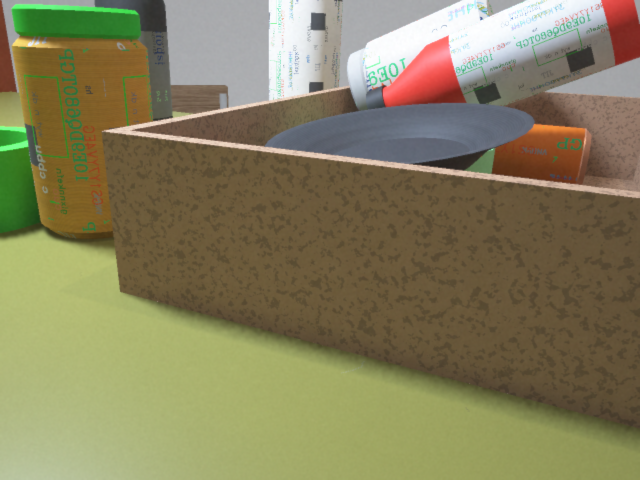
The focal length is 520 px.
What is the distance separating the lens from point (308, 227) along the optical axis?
7.64 inches

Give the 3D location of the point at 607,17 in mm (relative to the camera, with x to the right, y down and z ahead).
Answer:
(163, -127, 297)

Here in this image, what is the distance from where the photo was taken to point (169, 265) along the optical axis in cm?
22.8

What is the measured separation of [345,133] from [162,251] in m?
0.148

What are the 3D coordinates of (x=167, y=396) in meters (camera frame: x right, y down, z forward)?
(-0.051, 0.053, 0.176)

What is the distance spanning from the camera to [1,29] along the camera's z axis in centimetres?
96.2

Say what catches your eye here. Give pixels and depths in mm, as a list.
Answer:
- bottle [518, 54]: 321 mm

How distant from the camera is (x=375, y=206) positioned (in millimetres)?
181

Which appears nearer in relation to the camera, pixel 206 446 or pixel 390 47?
pixel 206 446

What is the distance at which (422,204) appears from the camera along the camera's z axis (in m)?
0.174

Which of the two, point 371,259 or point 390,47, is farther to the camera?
point 390,47

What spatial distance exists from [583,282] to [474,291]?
3.3 cm

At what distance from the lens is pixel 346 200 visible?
0.605 ft

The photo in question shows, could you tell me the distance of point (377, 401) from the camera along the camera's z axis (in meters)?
0.177

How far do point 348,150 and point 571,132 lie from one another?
0.647ft

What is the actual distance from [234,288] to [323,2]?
0.389m

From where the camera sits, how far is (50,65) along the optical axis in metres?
0.266

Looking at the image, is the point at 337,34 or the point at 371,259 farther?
the point at 337,34
